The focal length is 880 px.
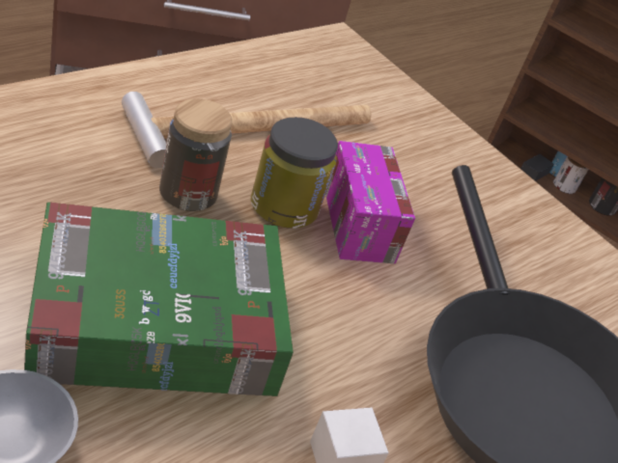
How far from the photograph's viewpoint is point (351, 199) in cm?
92.2

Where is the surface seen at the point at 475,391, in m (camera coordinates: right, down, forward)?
(0.161, 0.155, 0.849)

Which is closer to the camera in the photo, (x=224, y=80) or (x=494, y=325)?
(x=494, y=325)

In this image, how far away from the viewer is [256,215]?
966 mm

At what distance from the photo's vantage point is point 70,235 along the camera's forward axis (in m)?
0.786

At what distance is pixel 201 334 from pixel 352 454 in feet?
0.526

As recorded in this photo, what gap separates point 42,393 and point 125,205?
263 mm

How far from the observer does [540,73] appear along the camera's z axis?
2.559 metres

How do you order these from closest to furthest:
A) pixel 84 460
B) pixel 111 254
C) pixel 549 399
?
1. pixel 84 460
2. pixel 111 254
3. pixel 549 399

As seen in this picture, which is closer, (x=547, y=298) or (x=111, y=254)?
(x=111, y=254)

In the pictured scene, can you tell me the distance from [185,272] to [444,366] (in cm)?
27.3

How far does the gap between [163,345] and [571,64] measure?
2219 millimetres

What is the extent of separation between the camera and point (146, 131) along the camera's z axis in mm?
987

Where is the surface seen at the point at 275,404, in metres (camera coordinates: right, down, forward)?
(-0.030, 0.155, 0.784)

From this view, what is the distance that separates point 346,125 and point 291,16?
0.699 meters

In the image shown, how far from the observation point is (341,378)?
82.5 cm

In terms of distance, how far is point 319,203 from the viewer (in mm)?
952

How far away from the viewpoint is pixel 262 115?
1066 mm

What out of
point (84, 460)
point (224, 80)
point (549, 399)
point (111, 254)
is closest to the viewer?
point (84, 460)

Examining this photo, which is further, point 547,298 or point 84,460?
point 547,298

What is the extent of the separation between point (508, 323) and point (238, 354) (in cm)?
31.9

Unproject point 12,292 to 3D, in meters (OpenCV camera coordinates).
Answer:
(-0.272, 0.056, 0.804)

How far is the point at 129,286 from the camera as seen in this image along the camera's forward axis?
29.85 inches
